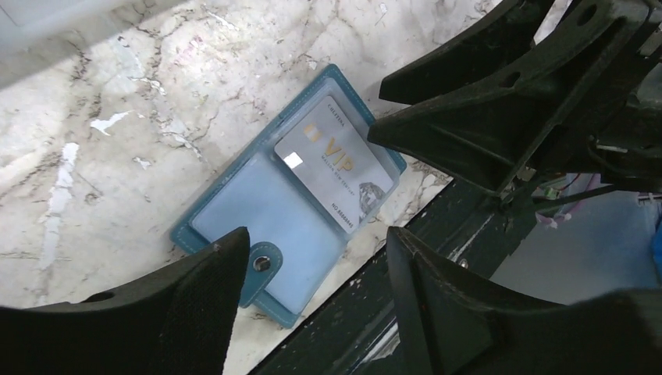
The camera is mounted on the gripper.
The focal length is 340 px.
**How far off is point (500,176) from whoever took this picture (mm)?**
I'd estimate 184 millimeters.

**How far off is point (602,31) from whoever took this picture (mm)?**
I'd estimate 121 millimeters.

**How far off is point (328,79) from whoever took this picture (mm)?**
I'd estimate 235 millimeters.

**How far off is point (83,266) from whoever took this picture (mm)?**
I'd estimate 173 millimeters.

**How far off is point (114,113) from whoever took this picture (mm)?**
I'd estimate 175 millimeters.

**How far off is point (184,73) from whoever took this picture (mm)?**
I'd estimate 192 millimeters.

